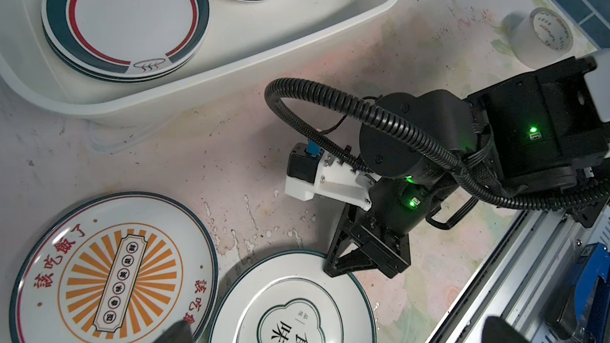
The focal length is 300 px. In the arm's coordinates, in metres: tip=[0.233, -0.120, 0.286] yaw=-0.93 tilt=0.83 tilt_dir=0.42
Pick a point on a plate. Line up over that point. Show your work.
Plate: pixel (119, 271)
Going straight down, the gripper lands at: (277, 289)
Offset right in the image: about -0.164 m
Offset up in the image: about 0.020 m
Image right, in the arm's axes = (cos(yaw), sin(yaw)) = (cos(-0.93), sin(-0.93)) = (0.598, -0.802)
Image up, in the arm's axes = (-sin(yaw), cos(yaw)) = (0.802, 0.598)
Move = offset right * image right + offset up * image up = -0.164 * (0.598, -0.802) + 0.020 * (0.802, 0.598) = (-0.082, 0.143) m
Target = tip + move = (0.233, -0.120) + (-0.082, 0.143) = (0.151, 0.023) m
Distance to move = sqrt((-0.082)^2 + 0.143^2) = 0.165 m
Lined up before moving (within 0.02 m)? 0.165 >= 0.02, so no
